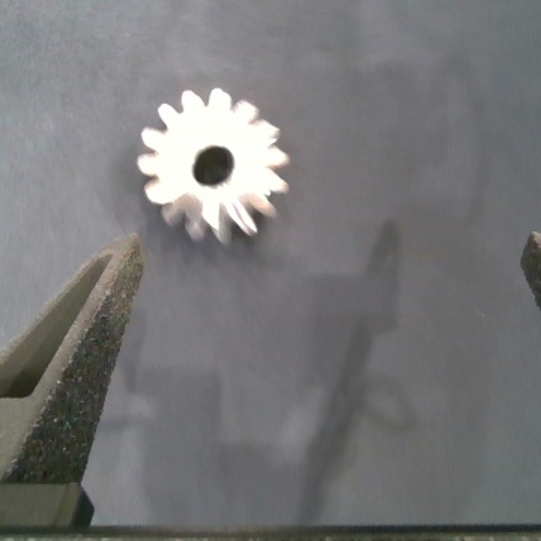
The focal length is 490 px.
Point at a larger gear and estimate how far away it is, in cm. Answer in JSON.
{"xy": [211, 163], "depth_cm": 17.6}
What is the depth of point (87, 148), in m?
0.187
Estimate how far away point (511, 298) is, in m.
0.237
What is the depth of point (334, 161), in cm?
20.6
